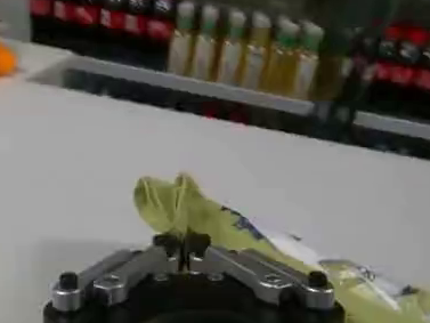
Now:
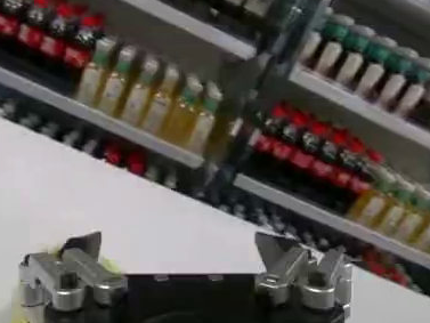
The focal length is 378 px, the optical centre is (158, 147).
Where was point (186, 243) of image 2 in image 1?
[351, 189]
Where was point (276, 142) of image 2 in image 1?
[394, 67]
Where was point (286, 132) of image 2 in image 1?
[404, 54]
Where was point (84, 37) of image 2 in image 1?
[165, 6]
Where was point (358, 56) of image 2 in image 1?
out of view
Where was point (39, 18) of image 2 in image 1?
[118, 0]
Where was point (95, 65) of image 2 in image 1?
[180, 32]
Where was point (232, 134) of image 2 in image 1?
[344, 69]
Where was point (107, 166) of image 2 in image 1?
[237, 126]
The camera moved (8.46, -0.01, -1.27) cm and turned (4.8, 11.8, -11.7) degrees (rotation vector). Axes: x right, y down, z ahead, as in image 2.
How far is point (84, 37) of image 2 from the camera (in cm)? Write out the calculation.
In image 1: (165, 6)
Lens distortion: small
Without the rotation = (165, 6) rotated by (-4.8, -11.8, 11.7) degrees = (113, 36)
Disparity in x = 113 - 84 = 29 px
Pixels from centre = 113 - 158 = -45 px
Depth = (focal length * move right - pixels from centre * move ahead) / disparity = (378 * 8.46 - (-45) * (-1.27)) / 29 = (3197.88 - 57.15) / 29 = 3140.73 / 29 = 108.3 cm
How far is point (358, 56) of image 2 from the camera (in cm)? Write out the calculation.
In image 1: out of view, so can't triangulate
Depth ~ 113.0 cm
